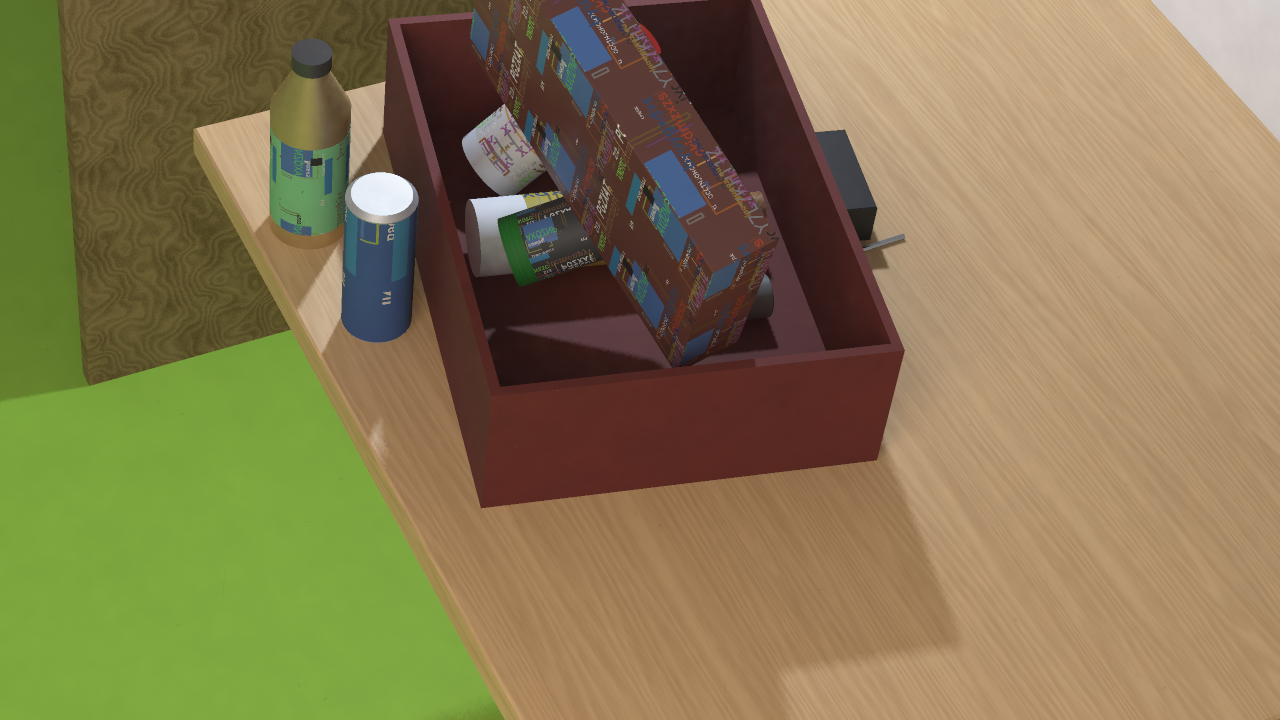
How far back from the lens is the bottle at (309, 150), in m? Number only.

2.04

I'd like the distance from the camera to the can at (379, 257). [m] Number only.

1.98

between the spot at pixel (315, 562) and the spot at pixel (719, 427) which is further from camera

spot at pixel (315, 562)

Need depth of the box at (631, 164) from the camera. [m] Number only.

1.83

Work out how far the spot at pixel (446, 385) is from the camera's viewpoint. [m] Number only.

2.03

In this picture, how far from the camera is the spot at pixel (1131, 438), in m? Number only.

2.06

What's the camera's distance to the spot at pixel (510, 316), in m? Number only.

2.08

